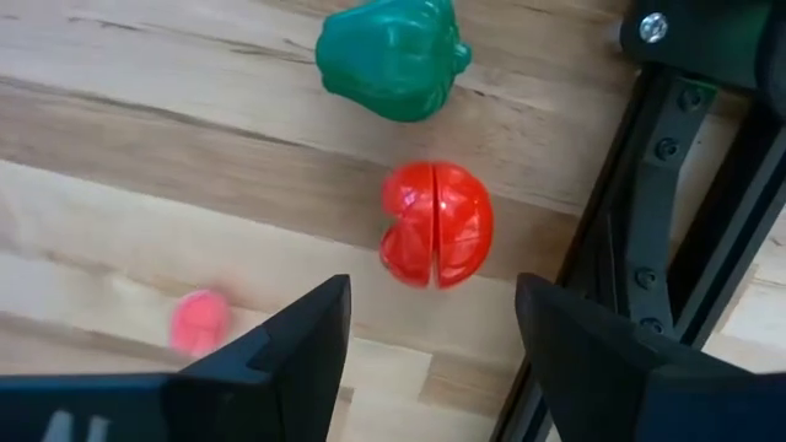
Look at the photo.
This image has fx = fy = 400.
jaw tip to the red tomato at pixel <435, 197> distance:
2.0 inches
